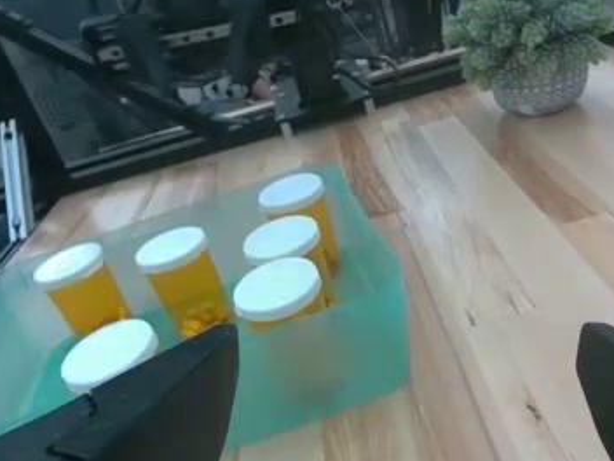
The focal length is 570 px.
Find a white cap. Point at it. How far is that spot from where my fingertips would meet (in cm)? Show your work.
Where the fingertips would meet: pixel (412, 344), depth ≈ 10.9 cm
White cap: pixel (278, 287), depth ≈ 27.5 cm
Forward = object depth − fingertip depth = 27.5 − 10.9 = 16.6 cm
Right of the fingertips ≈ -4.9 cm
Down from the fingertips ≈ 0.0 cm
Distance = √(forward² + right² + down²) = √(16.6² + (-4.9)² + 0.0²) = 17.3 cm
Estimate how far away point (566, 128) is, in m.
0.524
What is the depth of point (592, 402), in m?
0.101
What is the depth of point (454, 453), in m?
0.256
